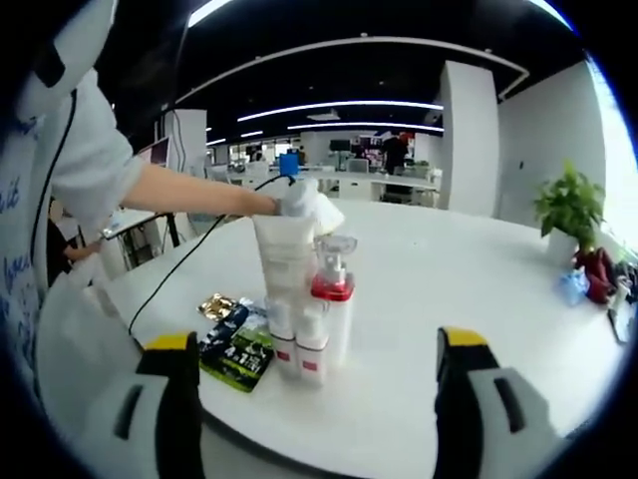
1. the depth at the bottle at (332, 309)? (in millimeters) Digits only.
177
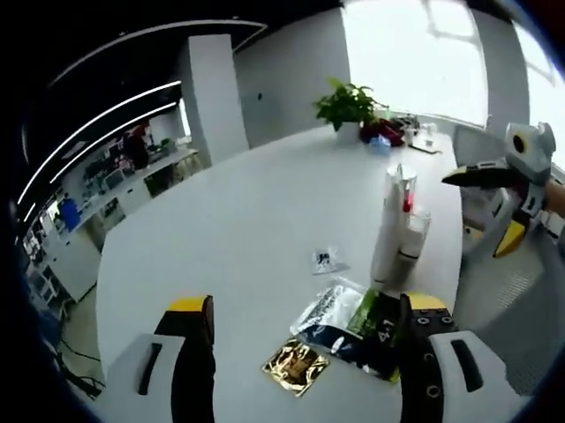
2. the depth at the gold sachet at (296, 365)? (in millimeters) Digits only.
178
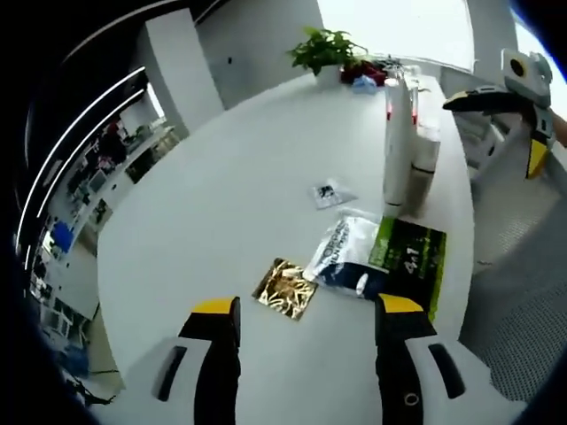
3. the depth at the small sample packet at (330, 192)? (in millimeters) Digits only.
293
